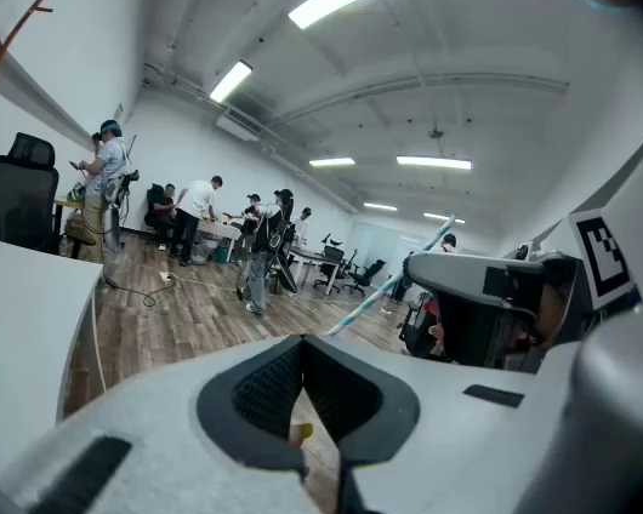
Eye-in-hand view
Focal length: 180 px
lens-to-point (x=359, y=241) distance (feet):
19
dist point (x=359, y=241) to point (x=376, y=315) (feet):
10
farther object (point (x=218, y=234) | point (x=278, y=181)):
point (x=278, y=181)
